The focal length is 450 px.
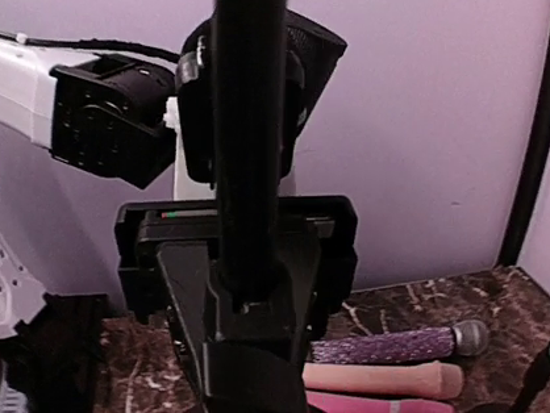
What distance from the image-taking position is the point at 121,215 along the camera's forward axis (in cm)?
17.8

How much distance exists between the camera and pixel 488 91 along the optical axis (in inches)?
24.98

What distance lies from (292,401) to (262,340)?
14mm

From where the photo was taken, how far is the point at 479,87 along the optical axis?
24.74 inches

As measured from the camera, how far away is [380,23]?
0.554 metres

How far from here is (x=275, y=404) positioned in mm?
79

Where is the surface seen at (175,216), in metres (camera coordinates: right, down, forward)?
(-0.039, 0.004, 0.173)

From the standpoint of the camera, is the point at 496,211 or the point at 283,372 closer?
the point at 283,372

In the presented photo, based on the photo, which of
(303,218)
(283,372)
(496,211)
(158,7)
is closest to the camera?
(283,372)

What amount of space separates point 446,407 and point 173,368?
32.9 centimetres

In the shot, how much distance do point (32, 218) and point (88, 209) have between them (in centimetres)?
8.8

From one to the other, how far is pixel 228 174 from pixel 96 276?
25.17 inches

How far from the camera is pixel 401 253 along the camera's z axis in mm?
734

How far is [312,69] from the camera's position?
0.212 m

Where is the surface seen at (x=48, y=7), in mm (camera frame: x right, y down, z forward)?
(-273, -236, 457)

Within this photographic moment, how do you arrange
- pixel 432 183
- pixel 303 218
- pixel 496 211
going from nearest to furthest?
pixel 303 218 < pixel 432 183 < pixel 496 211

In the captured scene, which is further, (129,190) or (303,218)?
(129,190)

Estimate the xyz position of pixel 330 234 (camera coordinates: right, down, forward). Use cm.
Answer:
(2.4, 1.2, 18.9)

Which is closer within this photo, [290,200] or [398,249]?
[290,200]

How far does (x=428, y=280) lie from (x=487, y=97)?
12.32 inches

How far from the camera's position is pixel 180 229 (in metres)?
0.167

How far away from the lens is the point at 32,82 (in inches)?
9.46

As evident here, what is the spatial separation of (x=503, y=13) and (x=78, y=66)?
0.606 meters
